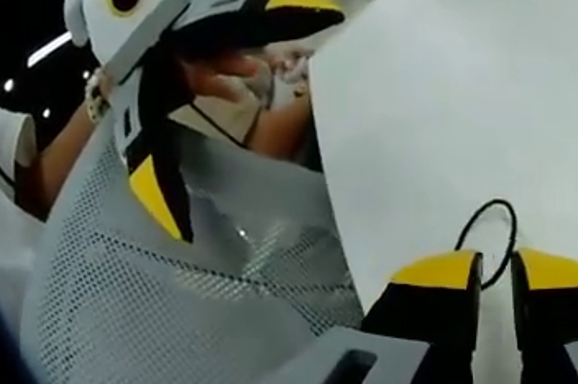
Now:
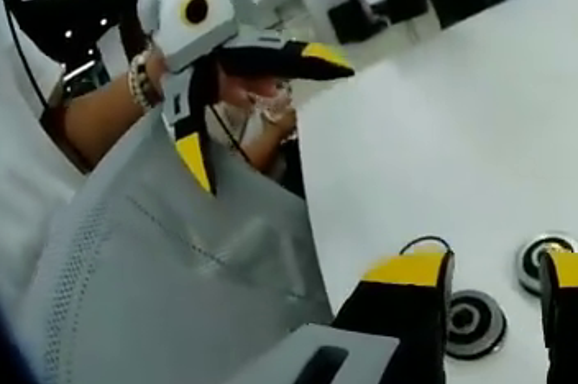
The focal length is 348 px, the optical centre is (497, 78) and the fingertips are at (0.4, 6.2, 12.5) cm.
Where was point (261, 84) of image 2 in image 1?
[228, 62]
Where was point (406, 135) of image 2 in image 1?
[436, 60]
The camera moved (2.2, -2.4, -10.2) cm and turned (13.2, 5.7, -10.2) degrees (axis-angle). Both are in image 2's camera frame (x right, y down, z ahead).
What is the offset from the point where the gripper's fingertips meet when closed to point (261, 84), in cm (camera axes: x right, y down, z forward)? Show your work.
In image 1: (228, 62)
Lens distortion: too large to triangulate
Depth ≈ 26.4 cm
Right of the camera ≈ -21.4 cm
Down from the camera ≈ 0.6 cm
From the fingertips = (right, down, depth) - fingertips = (-21.4, 0.6, 26.4) - (0.4, 6.2, 12.5) = (-21.8, -5.6, 13.9) cm
Is that point where the fingertips would close? no
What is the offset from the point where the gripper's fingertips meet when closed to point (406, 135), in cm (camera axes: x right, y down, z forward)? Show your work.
In image 1: (436, 60)
Lens distortion: too large to triangulate
Depth ≈ 37.2 cm
Right of the camera ≈ -10.0 cm
Down from the camera ≈ 6.3 cm
From the fingertips = (right, down, depth) - fingertips = (-10.0, 6.3, 37.2) - (0.4, 6.2, 12.5) = (-10.4, 0.1, 24.7) cm
Is that point where the fingertips would close? no
